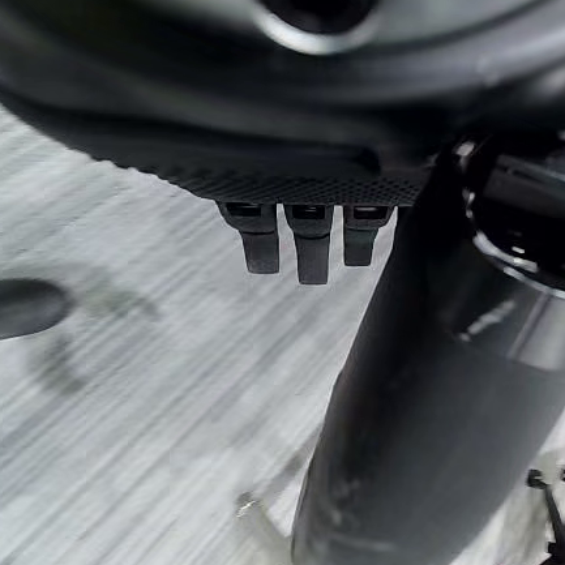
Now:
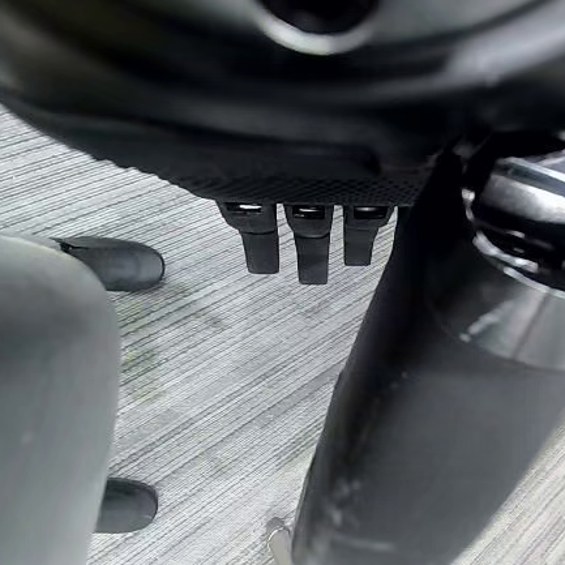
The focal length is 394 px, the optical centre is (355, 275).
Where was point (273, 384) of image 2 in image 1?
[215, 378]
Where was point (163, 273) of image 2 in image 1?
[70, 304]
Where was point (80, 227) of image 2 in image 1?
out of view
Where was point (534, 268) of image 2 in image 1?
on the gripper
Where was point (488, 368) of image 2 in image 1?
on the gripper
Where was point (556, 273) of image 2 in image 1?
on the gripper
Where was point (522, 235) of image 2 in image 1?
on the gripper
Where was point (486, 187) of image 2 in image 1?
on the gripper
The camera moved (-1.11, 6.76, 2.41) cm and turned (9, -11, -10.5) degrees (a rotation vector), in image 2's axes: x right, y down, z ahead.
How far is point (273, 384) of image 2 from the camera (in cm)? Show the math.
In image 1: (215, 378)
Lens distortion: small
Corrected for the turn = (215, 378) rotated by (-9, 11, 10.5) degrees = (269, 419)
Parallax in y = 419 - 384 = 35 px
Pixels from centre = 419 - 275 = 144 px
Depth = (focal length * move down - pixels from centre * move ahead) / parallax = (394 * 6.76 - 144 * 2.41) / 35 = (2663.44 - 347.04) / 35 = 2316.4 / 35 = 66.2 cm
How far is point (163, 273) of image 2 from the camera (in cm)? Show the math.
In image 1: (70, 304)
Lens distortion: small
Corrected for the turn = (70, 304) rotated by (-9, 11, 10.5) degrees = (163, 319)
Parallax in y = 319 - 273 = 46 px
Pixels from centre = 319 - 275 = 44 px
Depth = (focal length * move down - pixels from centre * move ahead) / parallax = (394 * 6.76 - 44 * 2.41) / 46 = (2663.44 - 106.04) / 46 = 2557.4 / 46 = 55.6 cm
